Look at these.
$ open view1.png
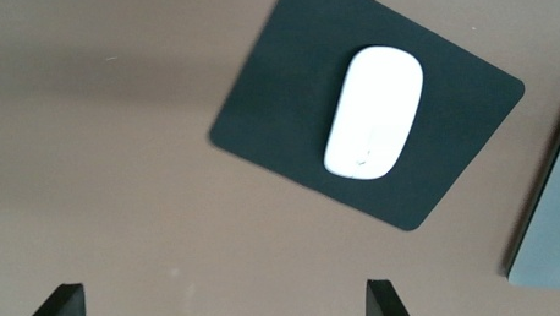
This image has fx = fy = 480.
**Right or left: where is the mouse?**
Right

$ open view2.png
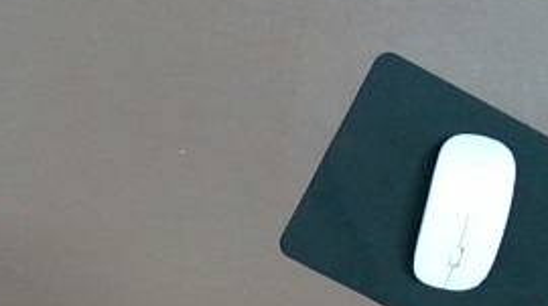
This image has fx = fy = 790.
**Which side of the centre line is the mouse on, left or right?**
Right

